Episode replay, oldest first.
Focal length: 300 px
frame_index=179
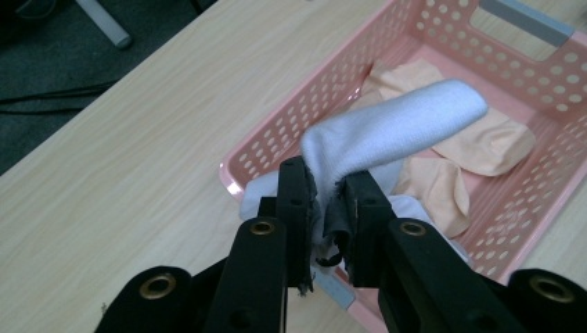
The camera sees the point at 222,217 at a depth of 32 centimeters.
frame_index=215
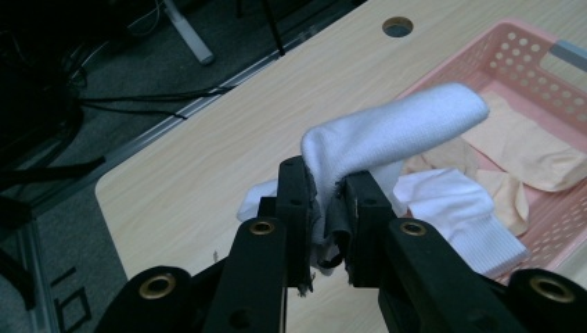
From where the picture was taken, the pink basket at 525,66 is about 38 centimeters away.
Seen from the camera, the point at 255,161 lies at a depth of 44 centimeters.
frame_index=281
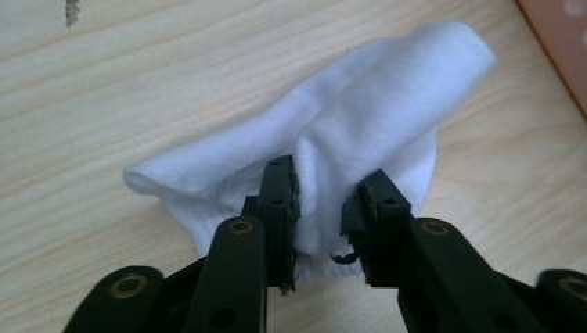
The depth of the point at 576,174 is 14 centimeters.
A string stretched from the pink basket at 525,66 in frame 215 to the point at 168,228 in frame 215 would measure 52 centimeters.
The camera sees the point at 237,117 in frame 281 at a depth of 13 centimeters.
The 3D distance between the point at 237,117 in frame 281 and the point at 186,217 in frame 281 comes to 5 centimeters.
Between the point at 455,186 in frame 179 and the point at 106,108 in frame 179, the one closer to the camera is the point at 455,186 in frame 179.
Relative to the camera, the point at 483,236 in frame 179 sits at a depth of 27 centimeters.
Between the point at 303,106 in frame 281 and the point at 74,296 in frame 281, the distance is 11 centimeters.
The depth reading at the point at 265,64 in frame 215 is 136 centimeters.
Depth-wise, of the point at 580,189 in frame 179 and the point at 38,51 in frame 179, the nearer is the point at 580,189 in frame 179.
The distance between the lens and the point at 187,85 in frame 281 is 13 centimeters.
